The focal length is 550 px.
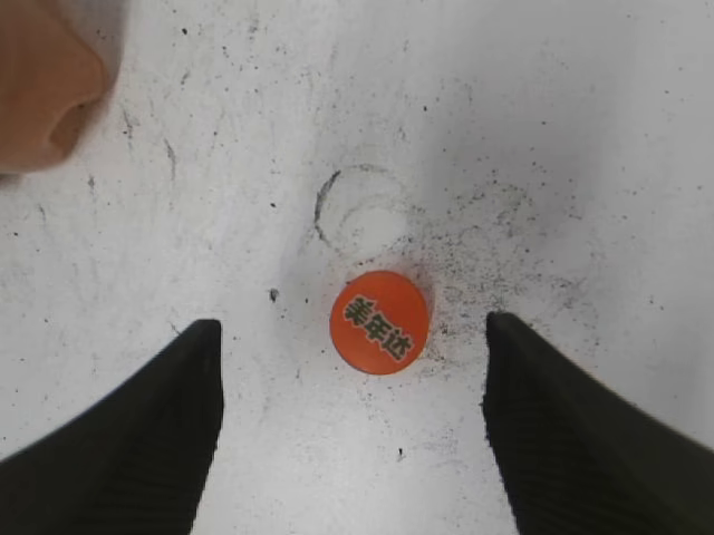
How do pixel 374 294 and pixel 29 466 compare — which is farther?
pixel 374 294

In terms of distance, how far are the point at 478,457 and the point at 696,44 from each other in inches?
5.30

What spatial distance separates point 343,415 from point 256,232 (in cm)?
6.4

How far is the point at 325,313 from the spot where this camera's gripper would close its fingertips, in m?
0.052

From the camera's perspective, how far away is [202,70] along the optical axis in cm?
17.2

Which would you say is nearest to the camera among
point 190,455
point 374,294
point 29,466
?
point 29,466

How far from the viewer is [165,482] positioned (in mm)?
88

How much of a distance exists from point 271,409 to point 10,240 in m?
0.104

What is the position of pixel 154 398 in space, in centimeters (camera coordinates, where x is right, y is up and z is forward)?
(-3.2, -2.4, 8.7)

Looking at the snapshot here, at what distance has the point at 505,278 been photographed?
164mm

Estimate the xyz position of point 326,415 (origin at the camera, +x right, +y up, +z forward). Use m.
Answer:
(-0.011, -0.054, 0.174)

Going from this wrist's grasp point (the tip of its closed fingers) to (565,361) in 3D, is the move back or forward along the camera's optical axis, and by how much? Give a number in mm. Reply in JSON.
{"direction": "back", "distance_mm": 25}

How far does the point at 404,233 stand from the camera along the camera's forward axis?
0.549ft

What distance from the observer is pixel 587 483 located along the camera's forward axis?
0.235 ft

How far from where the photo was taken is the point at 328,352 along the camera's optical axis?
6.80 inches

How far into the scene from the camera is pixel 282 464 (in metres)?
0.177

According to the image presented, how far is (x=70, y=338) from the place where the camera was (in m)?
0.184

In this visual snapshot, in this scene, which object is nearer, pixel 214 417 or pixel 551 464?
pixel 551 464

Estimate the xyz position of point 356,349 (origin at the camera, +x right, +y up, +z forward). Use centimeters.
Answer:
(-0.1, -3.0, 15.9)

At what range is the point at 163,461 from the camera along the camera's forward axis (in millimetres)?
87

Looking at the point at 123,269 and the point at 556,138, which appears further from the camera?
the point at 123,269

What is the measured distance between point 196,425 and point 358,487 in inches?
3.52

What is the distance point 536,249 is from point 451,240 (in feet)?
0.081

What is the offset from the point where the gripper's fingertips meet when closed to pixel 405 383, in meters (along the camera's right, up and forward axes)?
(0.015, -0.017, 0.049)

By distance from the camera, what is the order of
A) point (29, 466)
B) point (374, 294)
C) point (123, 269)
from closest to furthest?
point (29, 466) → point (374, 294) → point (123, 269)

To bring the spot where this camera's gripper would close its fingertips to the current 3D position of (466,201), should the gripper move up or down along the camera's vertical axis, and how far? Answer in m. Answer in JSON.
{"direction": "up", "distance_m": 0.039}

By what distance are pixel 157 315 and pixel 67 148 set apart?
0.202 ft
